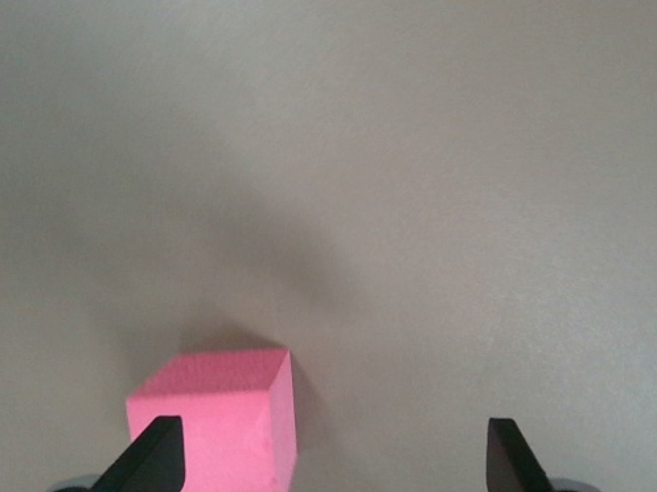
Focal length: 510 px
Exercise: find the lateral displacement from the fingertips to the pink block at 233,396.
Left by 45 mm.
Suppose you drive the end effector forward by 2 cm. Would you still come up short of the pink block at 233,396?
Yes.
